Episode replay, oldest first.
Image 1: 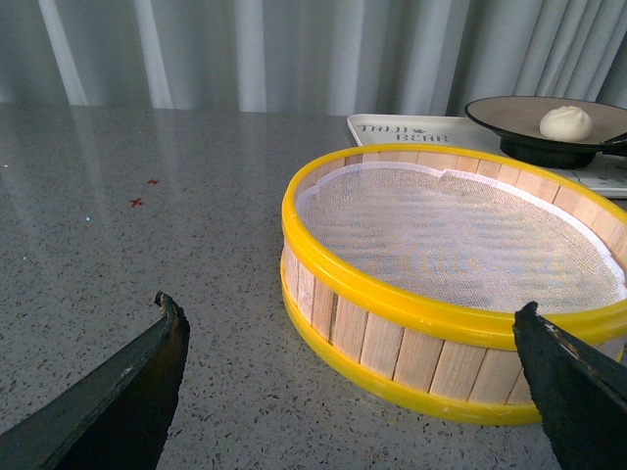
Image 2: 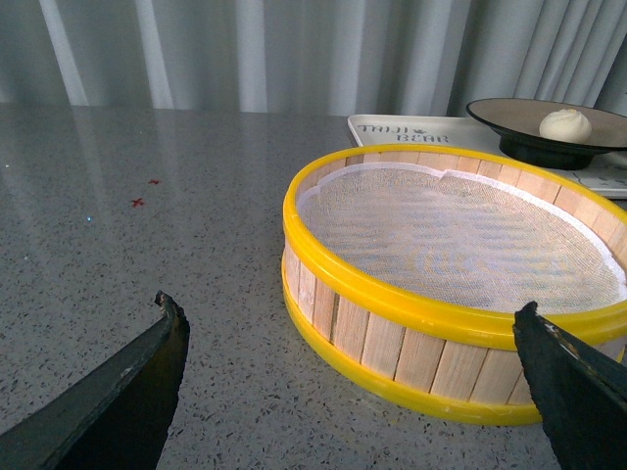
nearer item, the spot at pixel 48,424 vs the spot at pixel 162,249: The spot at pixel 48,424
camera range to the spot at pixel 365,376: 20.2 cm
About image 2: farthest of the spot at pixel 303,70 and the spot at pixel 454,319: The spot at pixel 303,70
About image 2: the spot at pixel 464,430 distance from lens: 19.2 cm
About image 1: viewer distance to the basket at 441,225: 30.2 cm
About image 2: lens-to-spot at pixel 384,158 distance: 33.8 cm
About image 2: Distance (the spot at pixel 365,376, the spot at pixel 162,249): 19.3 cm
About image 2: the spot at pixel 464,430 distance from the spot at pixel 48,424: 18.6 cm
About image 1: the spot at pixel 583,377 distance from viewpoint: 7.7 cm
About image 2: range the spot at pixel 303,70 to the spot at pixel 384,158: 39.6 cm
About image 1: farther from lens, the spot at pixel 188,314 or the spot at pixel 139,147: The spot at pixel 139,147
